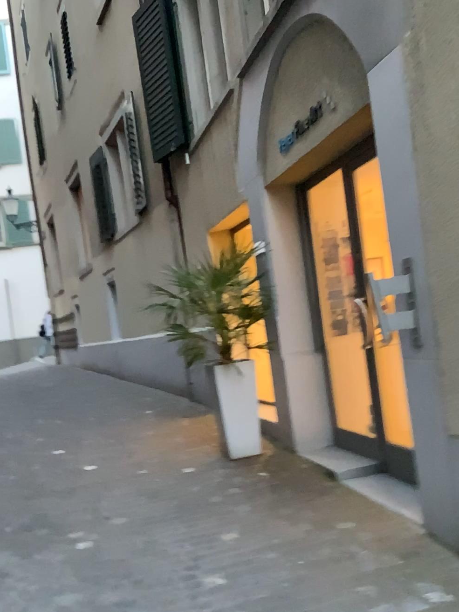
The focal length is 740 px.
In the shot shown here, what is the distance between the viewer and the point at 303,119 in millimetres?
4462

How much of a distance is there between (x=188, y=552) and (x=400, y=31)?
8.41 ft

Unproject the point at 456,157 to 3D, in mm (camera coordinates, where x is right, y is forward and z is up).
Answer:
(854, 2827, 556)

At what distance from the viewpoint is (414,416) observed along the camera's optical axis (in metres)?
3.41

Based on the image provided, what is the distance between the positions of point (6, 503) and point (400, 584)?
9.47 ft

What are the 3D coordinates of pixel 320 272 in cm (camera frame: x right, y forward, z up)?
(60, 491, 22)

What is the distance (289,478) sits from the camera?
4.73 m

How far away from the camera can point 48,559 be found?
3.71 metres

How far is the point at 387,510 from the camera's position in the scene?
12.9ft

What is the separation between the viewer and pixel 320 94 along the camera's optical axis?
420 cm

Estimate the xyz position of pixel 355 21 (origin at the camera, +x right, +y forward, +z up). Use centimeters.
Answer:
(59, 355, 133)

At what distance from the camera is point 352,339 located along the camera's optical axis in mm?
4754

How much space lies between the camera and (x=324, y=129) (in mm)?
4078

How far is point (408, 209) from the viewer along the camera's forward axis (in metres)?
3.29
